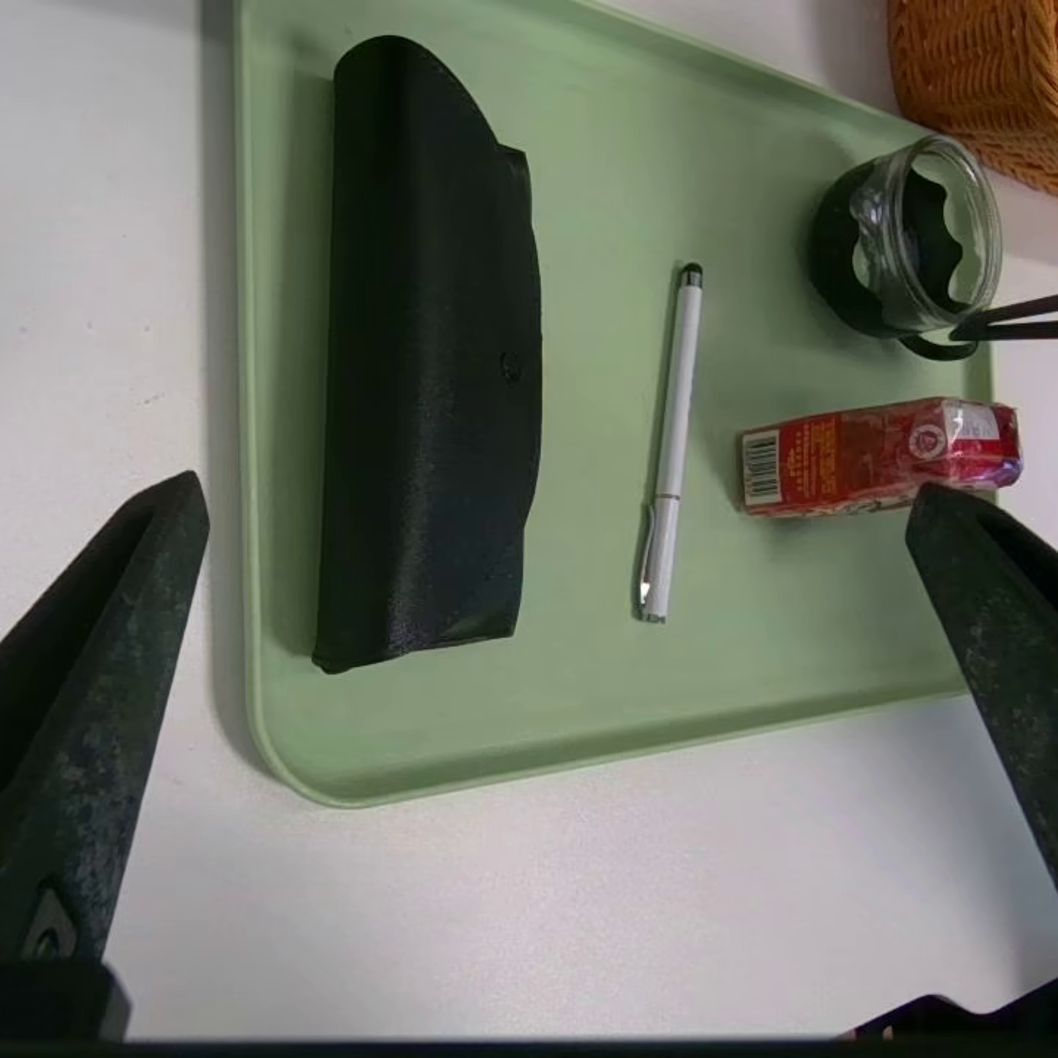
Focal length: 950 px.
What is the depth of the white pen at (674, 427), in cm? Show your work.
True size ≈ 13.8 cm
Edges: (649, 620), (696, 263)
Size in pixels = sqrt((696 - 649)^2 + (620 - 263)^2) = 360 px
Depth = focal length * true size / size in pixels = 950 * 13.8 / 360 = 36.4 cm
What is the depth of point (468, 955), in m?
0.307
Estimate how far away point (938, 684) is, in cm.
45.1
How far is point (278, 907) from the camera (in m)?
0.273
